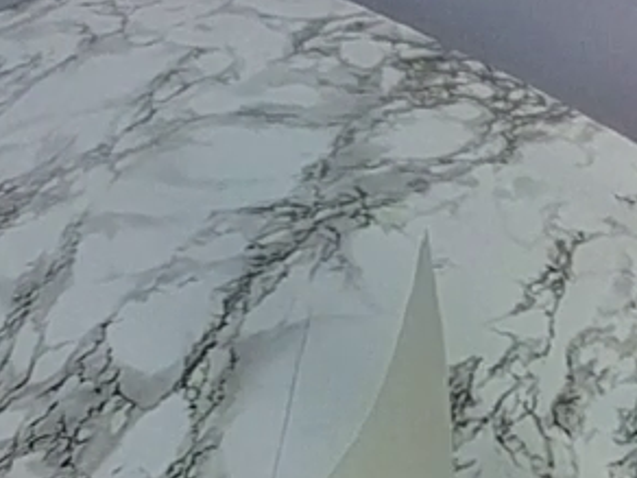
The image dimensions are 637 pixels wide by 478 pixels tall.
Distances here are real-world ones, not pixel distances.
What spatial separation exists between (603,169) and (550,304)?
16.7cm

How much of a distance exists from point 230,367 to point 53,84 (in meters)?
0.278

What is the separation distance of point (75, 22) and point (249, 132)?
0.697ft

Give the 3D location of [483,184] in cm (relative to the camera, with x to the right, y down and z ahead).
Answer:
(10.6, -3.6, 46.9)

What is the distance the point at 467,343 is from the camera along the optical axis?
1.188 feet

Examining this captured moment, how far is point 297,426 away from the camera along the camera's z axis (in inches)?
12.31

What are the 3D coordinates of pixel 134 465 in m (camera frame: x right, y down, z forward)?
(-0.078, 0.090, 0.288)

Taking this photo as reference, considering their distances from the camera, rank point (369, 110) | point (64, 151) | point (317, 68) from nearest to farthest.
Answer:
1. point (64, 151)
2. point (369, 110)
3. point (317, 68)

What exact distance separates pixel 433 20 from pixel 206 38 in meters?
0.240

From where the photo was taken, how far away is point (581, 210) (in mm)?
466

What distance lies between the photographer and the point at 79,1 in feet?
1.973

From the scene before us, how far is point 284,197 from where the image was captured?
431 mm

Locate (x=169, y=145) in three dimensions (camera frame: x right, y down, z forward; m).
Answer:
(-0.094, -0.059, 0.456)

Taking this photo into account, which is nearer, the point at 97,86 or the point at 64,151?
the point at 64,151

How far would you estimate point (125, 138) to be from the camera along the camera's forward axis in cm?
45.7

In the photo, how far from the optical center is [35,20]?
1.867 ft

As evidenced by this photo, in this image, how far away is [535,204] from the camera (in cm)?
46.3

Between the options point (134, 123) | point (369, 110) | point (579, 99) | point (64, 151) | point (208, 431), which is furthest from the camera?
point (579, 99)

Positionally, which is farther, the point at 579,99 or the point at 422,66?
the point at 579,99

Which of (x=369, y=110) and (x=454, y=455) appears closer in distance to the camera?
(x=454, y=455)

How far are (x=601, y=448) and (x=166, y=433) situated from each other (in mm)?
201

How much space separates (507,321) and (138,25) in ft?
1.262

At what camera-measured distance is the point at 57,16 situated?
0.577 meters
